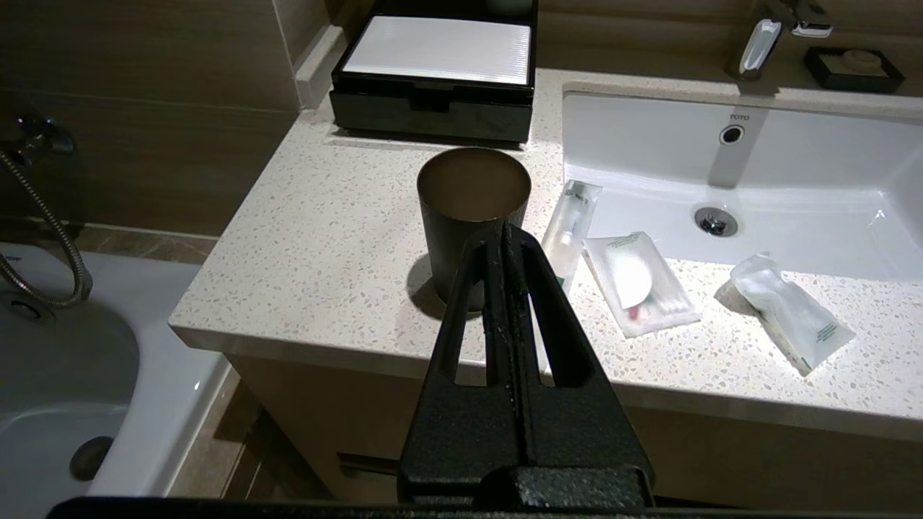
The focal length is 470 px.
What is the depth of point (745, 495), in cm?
51.5
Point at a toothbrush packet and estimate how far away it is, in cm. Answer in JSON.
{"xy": [569, 226], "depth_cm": 43.9}
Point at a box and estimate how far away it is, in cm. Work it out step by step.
Location: (435, 80)
Opposite edges: (338, 63), (535, 73)
Span in pixels = √((535 − 338)² + (73 − 63)²) = 197 px
Physical span ≈ 21.7 cm
Distance = focal length × physical span / span in pixels = 470 × 21.7 / 197 = 51.8 cm
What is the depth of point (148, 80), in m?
0.606
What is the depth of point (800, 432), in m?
0.381
